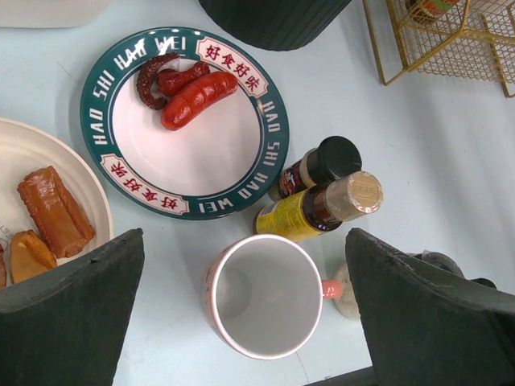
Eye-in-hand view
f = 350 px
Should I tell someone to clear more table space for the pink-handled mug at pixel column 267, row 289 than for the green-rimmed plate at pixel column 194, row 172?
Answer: no
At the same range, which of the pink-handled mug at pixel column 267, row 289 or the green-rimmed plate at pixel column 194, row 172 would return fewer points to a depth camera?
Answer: the pink-handled mug
